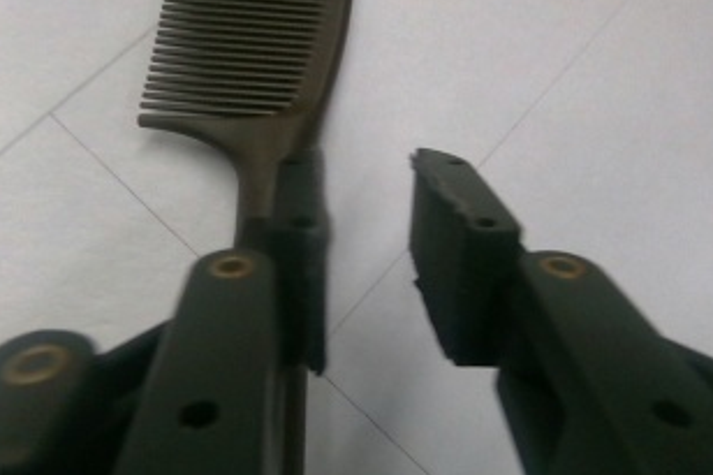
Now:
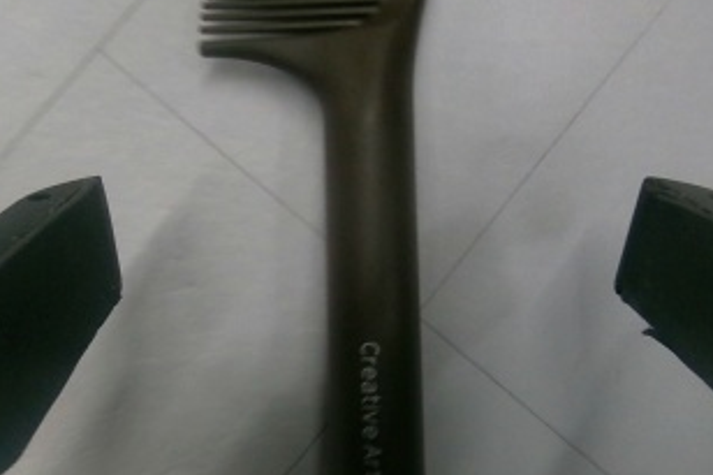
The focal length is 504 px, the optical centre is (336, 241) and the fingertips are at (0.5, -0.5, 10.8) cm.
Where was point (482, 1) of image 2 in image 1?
[377, 105]
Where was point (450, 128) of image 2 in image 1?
[344, 203]
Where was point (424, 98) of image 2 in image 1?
[325, 177]
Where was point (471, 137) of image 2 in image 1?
[362, 212]
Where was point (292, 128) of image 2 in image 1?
[212, 193]
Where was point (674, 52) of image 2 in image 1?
[526, 157]
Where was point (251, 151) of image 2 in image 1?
[174, 210]
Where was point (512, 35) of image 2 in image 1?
[400, 133]
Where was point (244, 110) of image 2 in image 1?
[172, 174]
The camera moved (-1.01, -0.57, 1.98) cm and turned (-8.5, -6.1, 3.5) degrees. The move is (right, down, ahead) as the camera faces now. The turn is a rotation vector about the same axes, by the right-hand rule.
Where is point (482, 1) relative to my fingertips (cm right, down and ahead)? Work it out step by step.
In image 1: (377, 105)
Lens distortion: small
Corrected for the turn = (377, 105) rotated by (8.5, 6.1, -3.5) degrees = (424, 14)
Shift in x = 424 - 482 = -58 px
Pixels from centre = 424 - 336 = 88 px
Depth = (focal length * move right - pixels from centre * move ahead) / shift = (504 * (-1.01) - 88 * 1.98) / (-58) = (-509.04 - 174.24) / (-58) = -683.28 / (-58) = 11.8 cm
Right of the camera = (x - centre x) * depth / focal length = (482 - 336) * 11.8 / 504 = 3.4 cm
Down from the camera = (y - centre y) * depth / focal length = (1 - 241) * 11.8 / 504 = -5.6 cm
From the fingertips = (right, down, depth) - fingertips = (3.4, -5.6, 11.8) - (0.5, -0.5, 10.8) = (2.9, -5.1, 1.0) cm
Between the fingers? no
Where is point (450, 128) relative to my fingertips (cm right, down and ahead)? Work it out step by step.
In image 1: (344, 203)
Lens distortion: small
Corrected for the turn = (344, 203) rotated by (8.5, 6.1, -3.5) degrees = (394, 124)
Shift in x = 394 - 450 = -56 px
Pixels from centre = 394 - 336 = 58 px
Depth = (focal length * move right - pixels from centre * move ahead) / shift = (504 * (-1.01) - 58 * 1.98) / (-56) = (-509.04 - 114.84) / (-56) = -623.88 / (-56) = 11.1 cm
Right of the camera = (x - centre x) * depth / focal length = (450 - 336) * 11.1 / 504 = 2.5 cm
Down from the camera = (y - centre y) * depth / focal length = (128 - 241) * 11.1 / 504 = -2.5 cm
From the fingertips = (right, down, depth) - fingertips = (2.5, -2.5, 11.1) - (0.5, -0.5, 10.8) = (2.0, -2.0, 0.3) cm
Between the fingers? no
